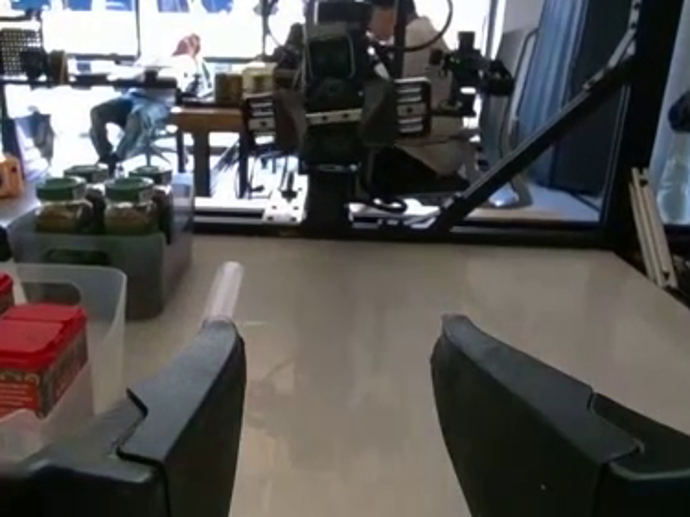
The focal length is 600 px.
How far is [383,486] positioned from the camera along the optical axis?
0.373m

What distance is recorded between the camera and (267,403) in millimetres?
437

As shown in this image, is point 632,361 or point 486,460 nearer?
point 486,460

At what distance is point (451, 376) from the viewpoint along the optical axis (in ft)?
0.314

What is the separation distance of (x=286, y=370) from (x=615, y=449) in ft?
1.415

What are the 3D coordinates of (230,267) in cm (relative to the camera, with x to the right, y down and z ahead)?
(-12.1, 1.0, 61.6)

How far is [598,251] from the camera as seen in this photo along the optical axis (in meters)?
0.779

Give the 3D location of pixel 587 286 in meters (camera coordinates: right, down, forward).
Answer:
(0.258, 0.029, 0.670)

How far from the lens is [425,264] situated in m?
0.706

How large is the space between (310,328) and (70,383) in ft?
0.810

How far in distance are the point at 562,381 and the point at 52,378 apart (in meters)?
0.304

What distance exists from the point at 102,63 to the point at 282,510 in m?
3.551

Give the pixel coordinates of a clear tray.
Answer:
[102, 306]

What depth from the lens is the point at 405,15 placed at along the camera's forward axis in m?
0.583

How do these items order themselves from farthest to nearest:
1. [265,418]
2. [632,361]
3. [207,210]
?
[207,210], [632,361], [265,418]

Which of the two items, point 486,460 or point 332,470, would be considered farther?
point 332,470

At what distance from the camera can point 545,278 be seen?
683 mm

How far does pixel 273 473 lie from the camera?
37.2 centimetres
